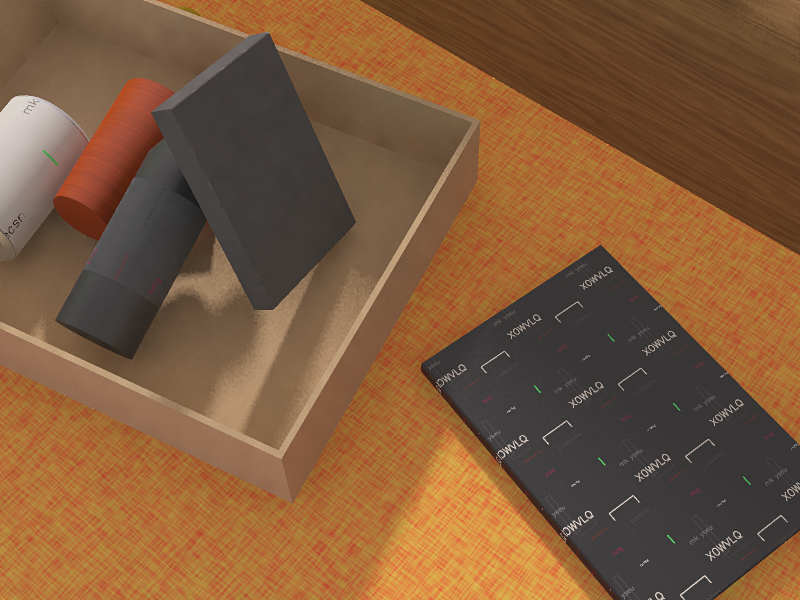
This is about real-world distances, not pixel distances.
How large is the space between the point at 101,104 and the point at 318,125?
0.182 meters

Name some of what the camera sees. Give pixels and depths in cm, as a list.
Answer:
- bottle [136, 257]: 84.3 cm
- cup [112, 158]: 89.8 cm

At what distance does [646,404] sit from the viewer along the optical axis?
0.847 m

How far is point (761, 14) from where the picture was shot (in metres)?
1.056

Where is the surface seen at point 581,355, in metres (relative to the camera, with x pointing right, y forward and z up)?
(0.129, 0.867, -0.039)

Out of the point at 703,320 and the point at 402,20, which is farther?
the point at 402,20

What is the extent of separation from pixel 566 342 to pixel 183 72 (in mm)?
402

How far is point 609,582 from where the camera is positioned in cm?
78.3

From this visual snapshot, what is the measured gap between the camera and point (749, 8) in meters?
1.060

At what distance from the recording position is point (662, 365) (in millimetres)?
862

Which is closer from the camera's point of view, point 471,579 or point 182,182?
point 471,579

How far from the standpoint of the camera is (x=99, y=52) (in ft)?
3.400

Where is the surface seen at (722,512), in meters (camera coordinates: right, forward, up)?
(0.213, 0.805, -0.140)

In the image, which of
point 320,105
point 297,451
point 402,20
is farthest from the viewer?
point 402,20

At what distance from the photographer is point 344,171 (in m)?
0.966

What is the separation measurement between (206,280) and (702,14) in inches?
20.41

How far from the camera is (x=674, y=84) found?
46.92 inches
